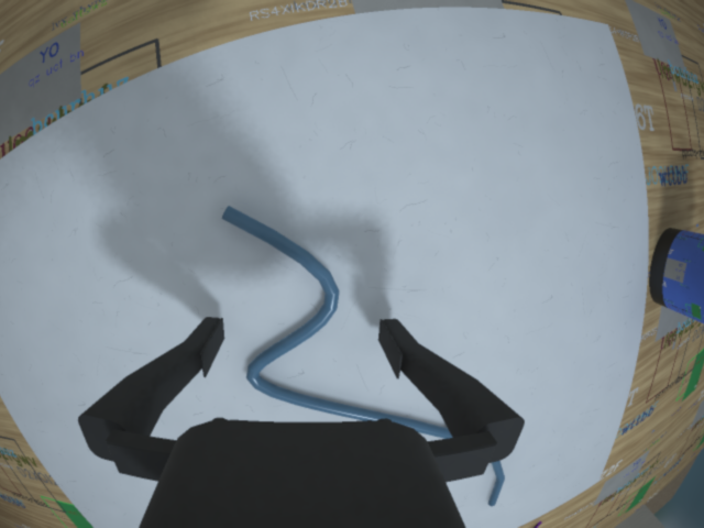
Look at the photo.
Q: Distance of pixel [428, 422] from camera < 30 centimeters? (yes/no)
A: Yes.
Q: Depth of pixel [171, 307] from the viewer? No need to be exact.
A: Looks like 15 centimeters.
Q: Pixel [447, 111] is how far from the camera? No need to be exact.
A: Looks like 15 centimeters.
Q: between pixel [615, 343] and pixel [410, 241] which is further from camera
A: Pixel [615, 343], it's more distant.
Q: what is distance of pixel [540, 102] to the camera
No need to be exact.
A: I'd say 15 centimeters.
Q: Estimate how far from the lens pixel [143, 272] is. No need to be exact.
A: The camera is 14 centimeters from pixel [143, 272].
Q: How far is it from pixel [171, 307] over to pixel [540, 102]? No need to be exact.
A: That's roughly 23 centimeters.
